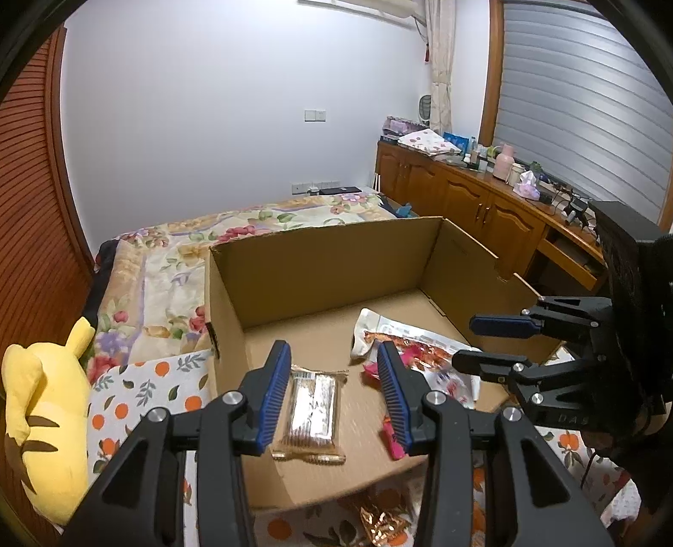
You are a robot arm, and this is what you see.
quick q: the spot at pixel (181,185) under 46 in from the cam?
No.
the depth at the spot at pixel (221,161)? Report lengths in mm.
1625 mm.
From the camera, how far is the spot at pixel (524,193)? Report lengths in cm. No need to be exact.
111 cm.
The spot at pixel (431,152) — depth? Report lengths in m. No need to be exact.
1.52 m.
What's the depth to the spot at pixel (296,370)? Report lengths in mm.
259 mm.
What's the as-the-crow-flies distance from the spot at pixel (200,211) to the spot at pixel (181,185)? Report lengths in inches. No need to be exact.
10 in.
